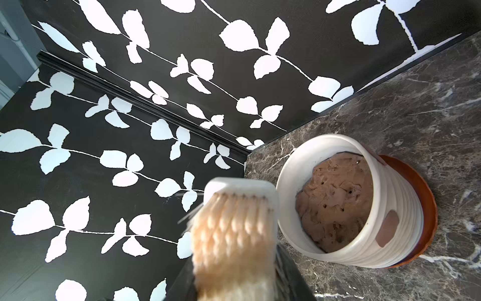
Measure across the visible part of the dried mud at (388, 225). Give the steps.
Real span ≈ 4.9 cm
Opposite edges: (380, 246), (395, 211)
Span in the image = √((395 − 380)² + (246 − 211)²) = 38 px
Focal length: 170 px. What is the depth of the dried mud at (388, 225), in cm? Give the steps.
Depth = focal length × real span ÷ span in the image = 170 × 4.9 ÷ 38 = 21.9 cm
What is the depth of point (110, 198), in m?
0.622
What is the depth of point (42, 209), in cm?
53.0
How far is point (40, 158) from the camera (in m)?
0.553
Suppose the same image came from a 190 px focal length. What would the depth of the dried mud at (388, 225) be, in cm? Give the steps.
Depth = focal length × real span ÷ span in the image = 190 × 4.9 ÷ 38 = 24.5 cm
